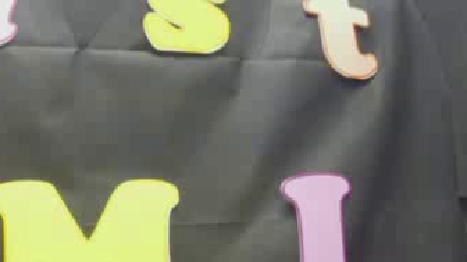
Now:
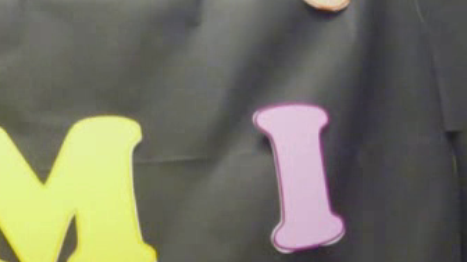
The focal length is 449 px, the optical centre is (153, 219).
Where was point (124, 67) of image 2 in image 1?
[166, 131]
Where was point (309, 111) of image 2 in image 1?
[332, 181]
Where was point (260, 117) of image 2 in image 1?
[287, 185]
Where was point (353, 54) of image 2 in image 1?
[378, 122]
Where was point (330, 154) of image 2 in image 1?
[349, 221]
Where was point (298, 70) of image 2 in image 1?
[325, 138]
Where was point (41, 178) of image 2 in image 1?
[85, 233]
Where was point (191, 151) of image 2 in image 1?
[223, 215]
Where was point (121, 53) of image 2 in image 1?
[165, 118]
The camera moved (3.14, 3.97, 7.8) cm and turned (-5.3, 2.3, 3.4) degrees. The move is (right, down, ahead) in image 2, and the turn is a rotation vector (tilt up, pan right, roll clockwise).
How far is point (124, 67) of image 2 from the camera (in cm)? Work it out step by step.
Same point in image 1: (166, 131)
Lens distortion: too large to triangulate
Depth by eye: about 75.2 cm
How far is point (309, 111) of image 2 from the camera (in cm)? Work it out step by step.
Same point in image 1: (332, 181)
Lens distortion: too large to triangulate
Depth by eye: about 81.1 cm
